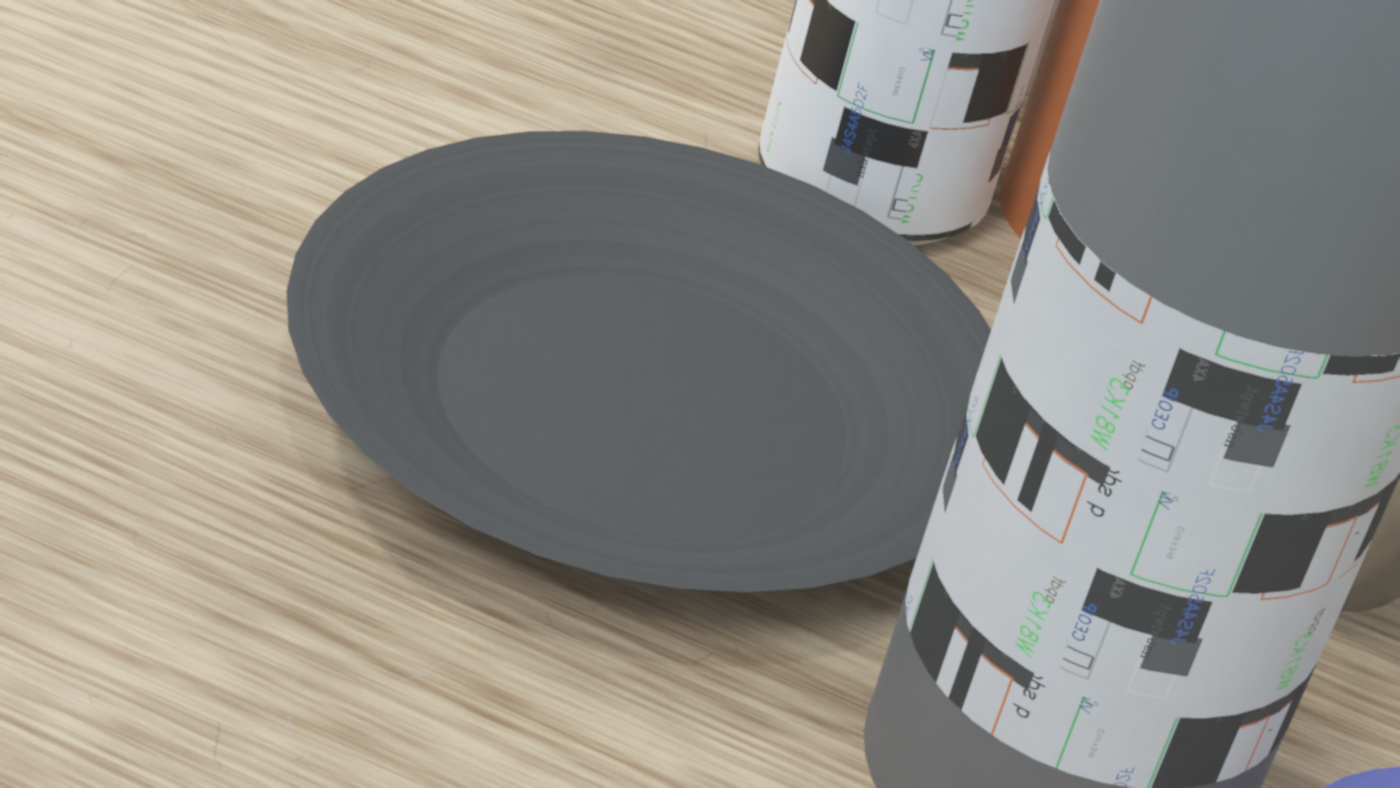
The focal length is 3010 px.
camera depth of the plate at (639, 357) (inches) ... 30.4
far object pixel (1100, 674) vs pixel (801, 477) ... pixel (801, 477)
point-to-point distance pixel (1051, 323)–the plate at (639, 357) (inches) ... 8.0
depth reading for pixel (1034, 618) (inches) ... 24.1
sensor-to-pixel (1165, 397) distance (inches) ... 22.5
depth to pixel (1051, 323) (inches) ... 23.1
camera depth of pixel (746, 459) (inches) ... 29.4
